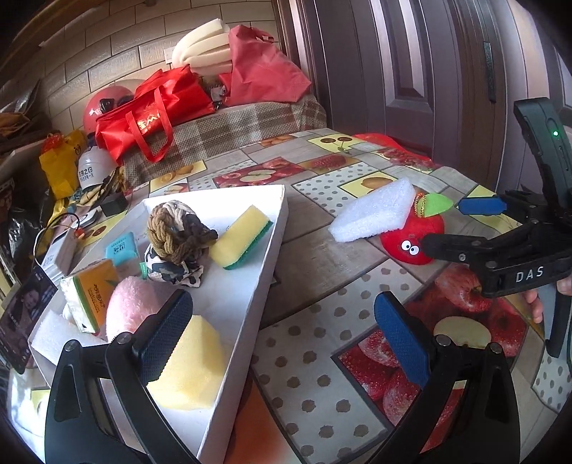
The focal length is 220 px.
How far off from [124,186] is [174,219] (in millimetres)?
640

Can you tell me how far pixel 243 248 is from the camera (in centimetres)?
19.4

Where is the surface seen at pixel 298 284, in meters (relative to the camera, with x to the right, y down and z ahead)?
(0.014, 0.045, 0.192)

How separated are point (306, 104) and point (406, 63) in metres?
0.40

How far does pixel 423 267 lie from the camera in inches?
7.09

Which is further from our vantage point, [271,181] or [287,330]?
[271,181]

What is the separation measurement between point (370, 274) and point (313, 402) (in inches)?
4.79

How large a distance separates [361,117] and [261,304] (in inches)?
34.66

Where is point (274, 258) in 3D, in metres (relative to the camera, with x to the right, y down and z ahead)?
(-0.008, 0.022, 0.198)

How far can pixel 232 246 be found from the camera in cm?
19.0

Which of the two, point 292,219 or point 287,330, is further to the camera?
point 292,219

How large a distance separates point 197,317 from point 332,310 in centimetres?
10.2

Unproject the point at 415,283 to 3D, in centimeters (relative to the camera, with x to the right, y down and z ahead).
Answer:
(11.9, 4.5, 16.8)

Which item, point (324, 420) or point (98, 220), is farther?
point (98, 220)

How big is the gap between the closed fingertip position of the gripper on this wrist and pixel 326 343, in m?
0.06

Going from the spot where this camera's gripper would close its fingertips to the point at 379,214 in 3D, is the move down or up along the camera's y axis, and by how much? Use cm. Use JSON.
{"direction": "up", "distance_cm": 5.1}

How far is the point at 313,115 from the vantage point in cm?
69.1

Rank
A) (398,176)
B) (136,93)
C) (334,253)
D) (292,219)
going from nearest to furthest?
1. (334,253)
2. (292,219)
3. (398,176)
4. (136,93)

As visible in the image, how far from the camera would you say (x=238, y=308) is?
17.5 centimetres

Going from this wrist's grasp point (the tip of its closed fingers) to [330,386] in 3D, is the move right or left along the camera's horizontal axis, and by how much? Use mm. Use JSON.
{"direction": "right", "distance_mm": 31}

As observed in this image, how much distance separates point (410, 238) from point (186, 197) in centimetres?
28.6

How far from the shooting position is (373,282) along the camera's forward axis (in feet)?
0.59

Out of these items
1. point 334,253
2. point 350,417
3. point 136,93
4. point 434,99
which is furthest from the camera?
point 136,93

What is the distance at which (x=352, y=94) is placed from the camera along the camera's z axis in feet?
2.32

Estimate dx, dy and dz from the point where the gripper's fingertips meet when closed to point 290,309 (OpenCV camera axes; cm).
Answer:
(0.6, 2.7, 4.1)

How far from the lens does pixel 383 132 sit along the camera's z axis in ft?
2.42

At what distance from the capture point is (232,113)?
0.62 m
